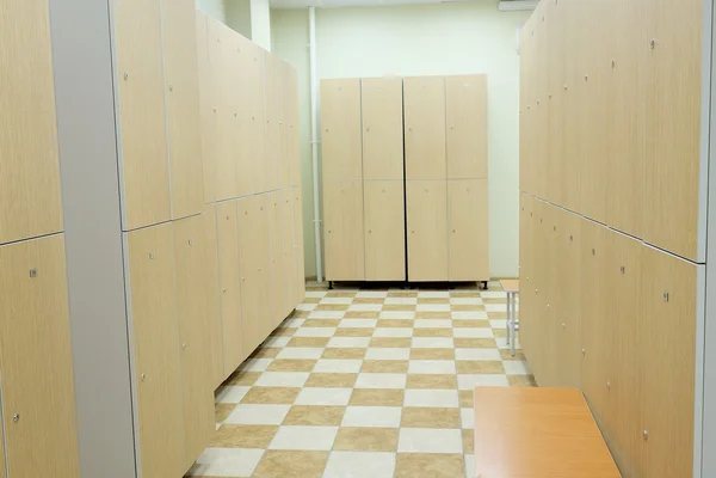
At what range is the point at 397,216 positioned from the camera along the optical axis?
8.52 m

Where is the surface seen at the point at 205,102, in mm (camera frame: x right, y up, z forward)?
(-946, 849, 4555)

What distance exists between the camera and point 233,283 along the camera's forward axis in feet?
16.9

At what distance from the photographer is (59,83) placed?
103 inches

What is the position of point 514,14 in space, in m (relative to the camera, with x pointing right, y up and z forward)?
(1.84, 2.63, 8.61)

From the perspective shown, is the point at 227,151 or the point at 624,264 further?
the point at 227,151

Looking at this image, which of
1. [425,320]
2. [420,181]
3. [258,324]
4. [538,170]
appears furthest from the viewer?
[420,181]

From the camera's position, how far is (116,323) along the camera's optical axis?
9.14 feet

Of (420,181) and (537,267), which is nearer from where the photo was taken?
(537,267)

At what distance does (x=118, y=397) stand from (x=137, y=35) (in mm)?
1416

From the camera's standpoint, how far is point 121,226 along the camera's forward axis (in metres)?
2.75

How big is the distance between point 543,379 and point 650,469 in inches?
93.3

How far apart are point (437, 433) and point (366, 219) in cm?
462

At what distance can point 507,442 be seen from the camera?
2.67m

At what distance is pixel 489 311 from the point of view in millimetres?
7367

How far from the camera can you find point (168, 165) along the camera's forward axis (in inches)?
127

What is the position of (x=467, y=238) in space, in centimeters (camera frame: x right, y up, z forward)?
(125, 1, 841)

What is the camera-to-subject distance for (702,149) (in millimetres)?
1677

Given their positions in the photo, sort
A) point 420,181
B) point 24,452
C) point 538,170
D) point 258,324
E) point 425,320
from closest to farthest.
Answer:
point 24,452 < point 538,170 < point 258,324 < point 425,320 < point 420,181

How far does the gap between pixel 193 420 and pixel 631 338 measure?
2112 millimetres

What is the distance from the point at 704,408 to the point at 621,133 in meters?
1.11

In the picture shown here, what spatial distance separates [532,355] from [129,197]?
308 cm
